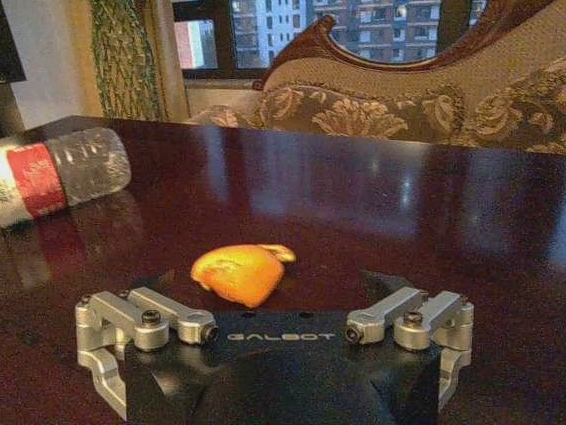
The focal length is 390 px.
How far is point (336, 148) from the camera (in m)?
0.432
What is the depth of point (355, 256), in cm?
25.4
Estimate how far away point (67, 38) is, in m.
2.169
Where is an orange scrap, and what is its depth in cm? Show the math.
Pixel: (240, 274)
Edges: (211, 250), (278, 284)
Apparent span = sqrt((278 - 211)^2 + (284 - 250)^2) = 75 px
Real span ≈ 4.3 cm
Distance from the camera = focal length * real span / apparent span = 390 * 4.3 / 75 = 22.4 cm
